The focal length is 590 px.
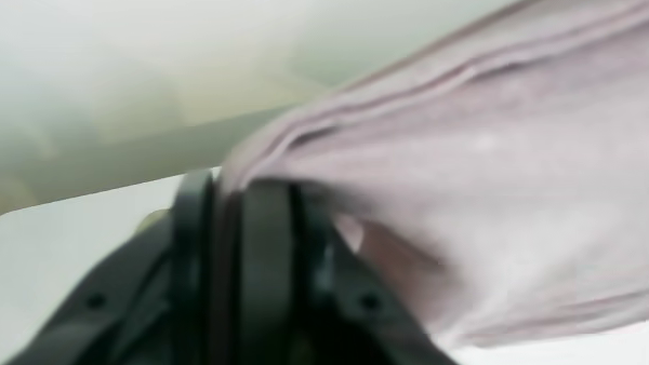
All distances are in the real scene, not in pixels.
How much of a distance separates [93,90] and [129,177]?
134mm

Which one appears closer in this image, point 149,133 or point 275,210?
point 275,210

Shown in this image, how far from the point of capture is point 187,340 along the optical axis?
3.60 inches

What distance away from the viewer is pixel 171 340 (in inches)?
3.54

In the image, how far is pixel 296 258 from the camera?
0.318 feet

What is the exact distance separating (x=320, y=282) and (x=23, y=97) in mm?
633

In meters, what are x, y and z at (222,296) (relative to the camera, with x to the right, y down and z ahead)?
(-0.018, 0.019, 0.097)

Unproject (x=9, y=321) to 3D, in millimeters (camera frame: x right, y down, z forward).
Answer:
(-314, 137, 539)

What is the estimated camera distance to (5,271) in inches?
22.76

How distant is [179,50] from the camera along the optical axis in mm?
608

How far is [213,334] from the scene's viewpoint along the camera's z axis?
0.316 ft

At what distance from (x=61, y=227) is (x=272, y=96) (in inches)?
10.73

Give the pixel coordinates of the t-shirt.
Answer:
[597,173]

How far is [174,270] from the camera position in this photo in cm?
9.2

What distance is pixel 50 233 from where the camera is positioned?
0.603m

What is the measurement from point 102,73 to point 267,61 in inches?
6.94

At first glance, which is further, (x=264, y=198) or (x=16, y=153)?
(x=16, y=153)
